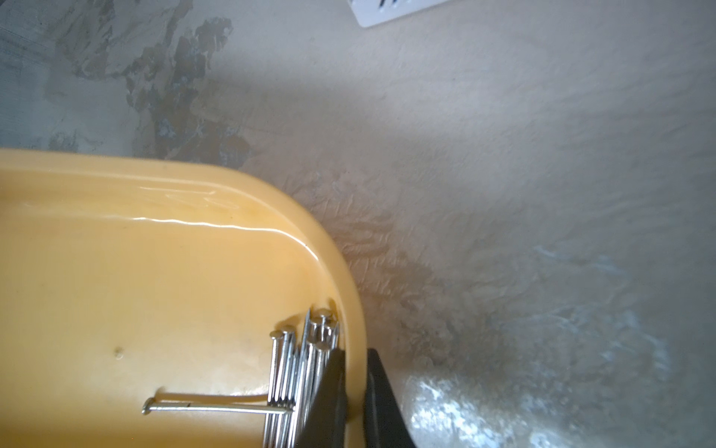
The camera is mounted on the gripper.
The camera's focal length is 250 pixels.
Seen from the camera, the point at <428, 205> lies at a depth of 114 mm.
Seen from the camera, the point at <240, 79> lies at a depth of 163 mm.
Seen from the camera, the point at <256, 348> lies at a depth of 135 mm.
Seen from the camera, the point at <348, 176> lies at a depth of 130 mm.
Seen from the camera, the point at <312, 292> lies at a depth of 130 mm.
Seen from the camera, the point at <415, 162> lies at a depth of 117 mm.
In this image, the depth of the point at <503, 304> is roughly 101 mm.
